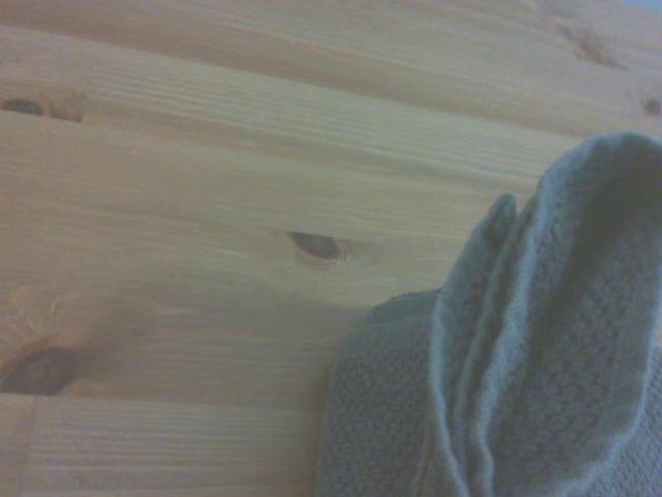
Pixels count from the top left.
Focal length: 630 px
Between the spot at (x=115, y=448) and the spot at (x=216, y=221), the more distant from the lens is the spot at (x=216, y=221).
From the lens, the spot at (x=452, y=225) is about 34.9 cm away.
The actual distance between the spot at (x=115, y=448) and the spot at (x=452, y=225) is close to 20.3 cm.
From where the picture was taken, the spot at (x=123, y=223) is about 29.6 cm away.
The spot at (x=351, y=242) appears at a camera distance of 32.5 cm.
